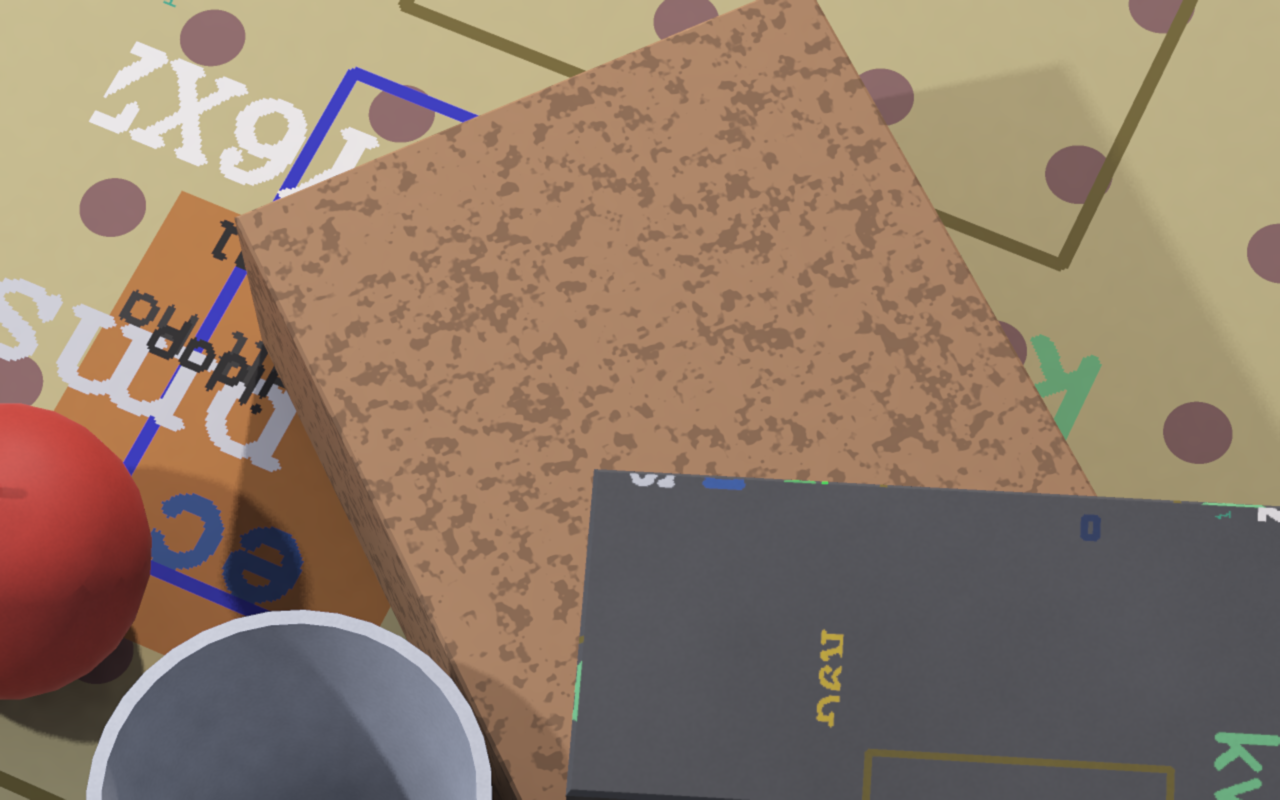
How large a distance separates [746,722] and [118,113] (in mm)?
417

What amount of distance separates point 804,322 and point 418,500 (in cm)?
9.2

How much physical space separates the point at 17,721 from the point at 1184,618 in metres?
0.377

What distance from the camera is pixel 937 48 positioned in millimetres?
1094

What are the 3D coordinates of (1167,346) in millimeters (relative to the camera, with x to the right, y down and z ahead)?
(121, -12, 1058)

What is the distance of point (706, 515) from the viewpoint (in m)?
0.734

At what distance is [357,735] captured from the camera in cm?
97.9

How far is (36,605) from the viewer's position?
0.983 meters

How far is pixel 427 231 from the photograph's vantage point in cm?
100.8

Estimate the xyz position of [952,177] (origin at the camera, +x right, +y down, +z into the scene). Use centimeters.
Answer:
(7.3, -5.2, 107.9)

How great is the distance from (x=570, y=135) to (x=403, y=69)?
91 mm

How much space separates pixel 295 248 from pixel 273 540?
74 millimetres

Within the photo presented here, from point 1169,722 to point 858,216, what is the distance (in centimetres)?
30.6

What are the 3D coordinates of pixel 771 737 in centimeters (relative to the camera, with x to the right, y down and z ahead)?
(2.0, 5.2, 71.7)

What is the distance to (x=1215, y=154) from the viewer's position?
1.080 m

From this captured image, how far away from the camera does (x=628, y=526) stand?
73.3cm

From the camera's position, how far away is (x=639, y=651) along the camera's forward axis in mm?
724

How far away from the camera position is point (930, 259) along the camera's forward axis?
100.1 centimetres
